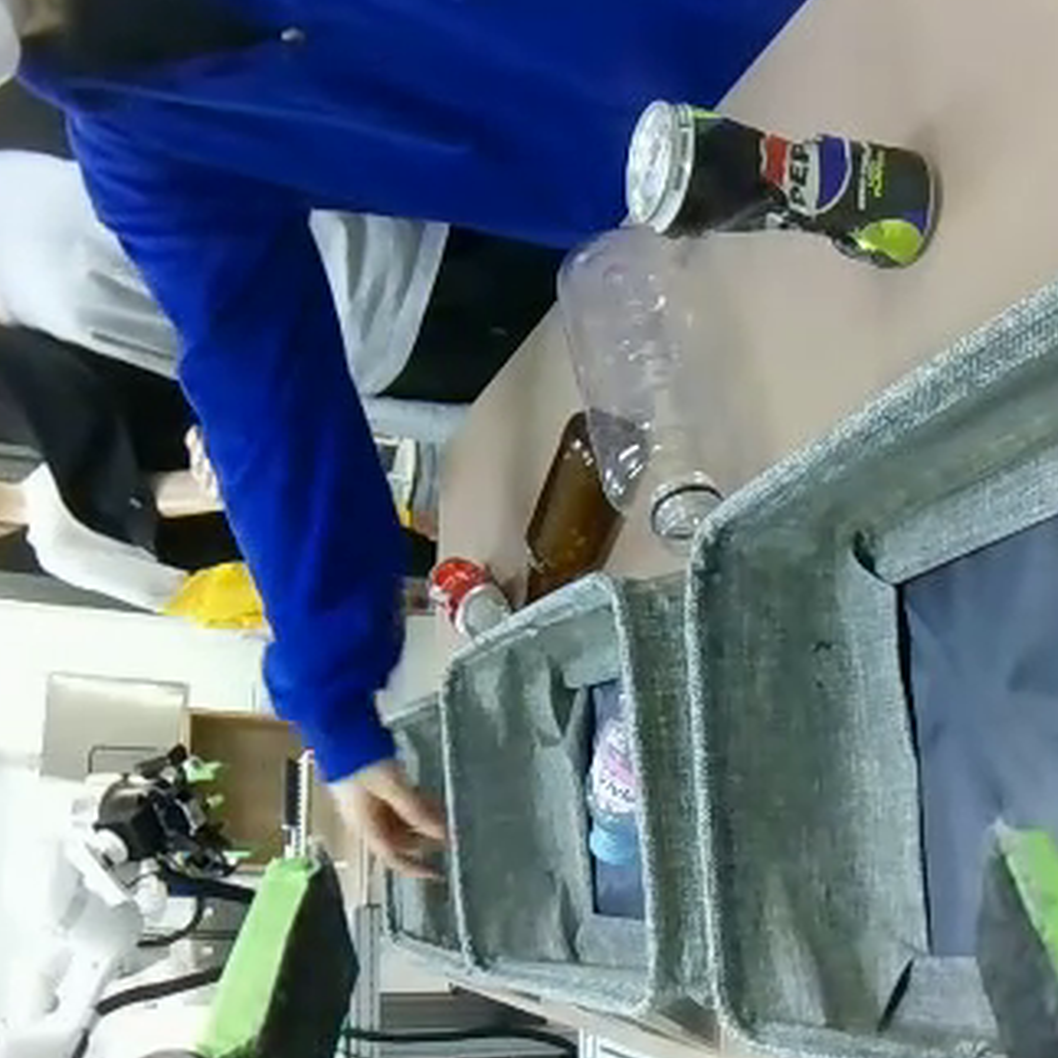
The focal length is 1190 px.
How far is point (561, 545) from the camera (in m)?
0.85
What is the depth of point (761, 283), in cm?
66.3
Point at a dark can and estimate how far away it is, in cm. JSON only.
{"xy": [705, 175], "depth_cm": 46.8}
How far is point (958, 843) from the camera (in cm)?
45.1
